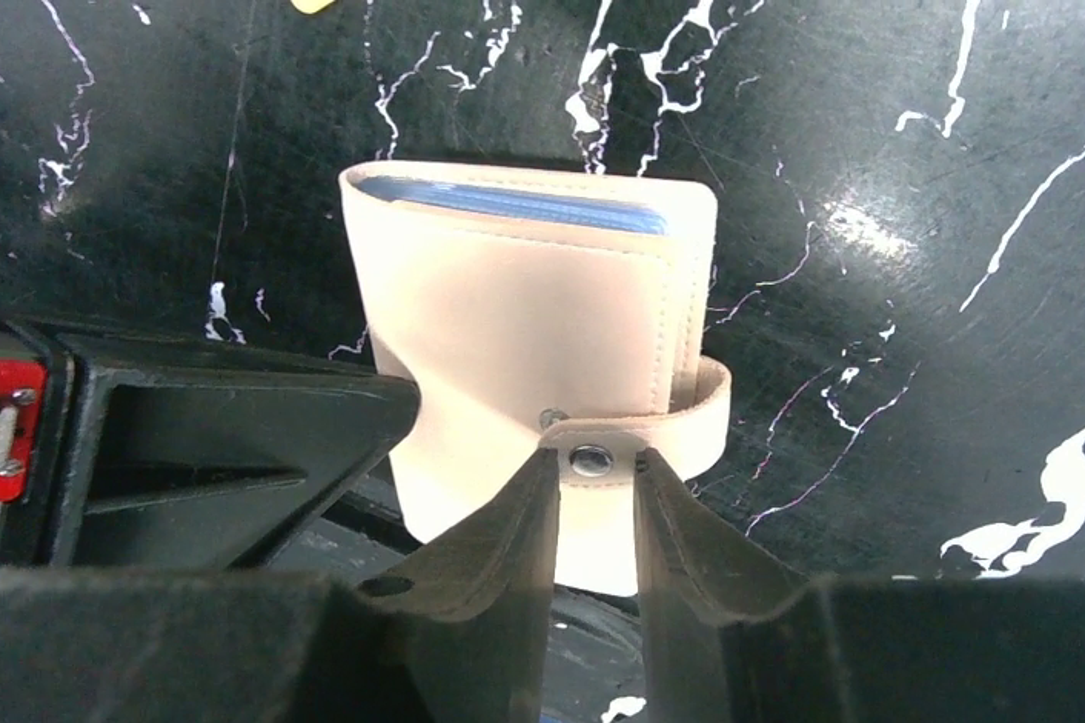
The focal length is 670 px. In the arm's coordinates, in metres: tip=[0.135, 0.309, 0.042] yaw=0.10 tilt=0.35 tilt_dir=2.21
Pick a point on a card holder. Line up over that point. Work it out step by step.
Card holder: at (535, 269)
Going straight down, the gripper lands at: (595, 453)
Offset right in the picture ≈ -0.013 m
Offset up in the picture ≈ 0.041 m
Picture right, in the arm's axes = (cos(yaw), sin(yaw)) = (cos(0.10), sin(0.10)) = (0.995, 0.100)
Picture up, in the arm's axes = (-sin(yaw), cos(yaw)) = (-0.100, 0.995)
Move = offset right * picture right + offset up * picture up = -0.013 * (0.995, 0.100) + 0.041 * (-0.100, 0.995) = (-0.017, 0.039) m
New position = tip + move = (0.135, 0.309) + (-0.017, 0.039) = (0.118, 0.348) m
Length of the move = sqrt((-0.017)^2 + 0.039^2) = 0.043 m
Lined up before moving (within 0.02 m)? 0.043 >= 0.02, so no
